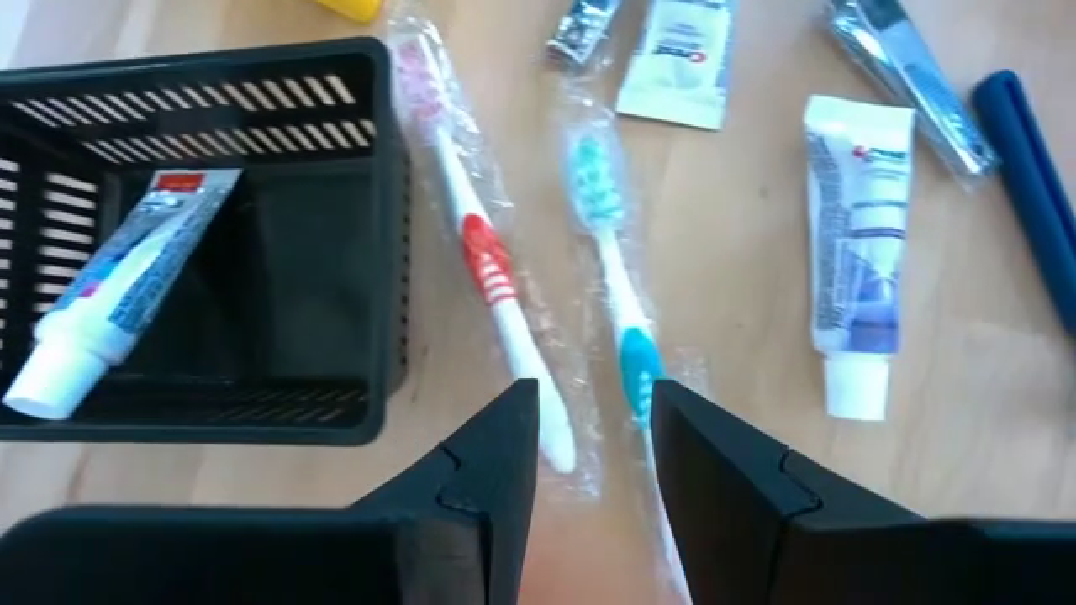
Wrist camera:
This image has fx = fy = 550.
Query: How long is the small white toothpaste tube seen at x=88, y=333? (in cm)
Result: About 10.2 centimetres.
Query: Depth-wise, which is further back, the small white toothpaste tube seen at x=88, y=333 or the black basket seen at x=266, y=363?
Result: The black basket.
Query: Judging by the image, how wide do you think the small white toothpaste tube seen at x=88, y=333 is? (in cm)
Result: About 2.5 centimetres.
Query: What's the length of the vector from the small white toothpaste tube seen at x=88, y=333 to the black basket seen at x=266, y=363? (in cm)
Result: About 5.5 centimetres.
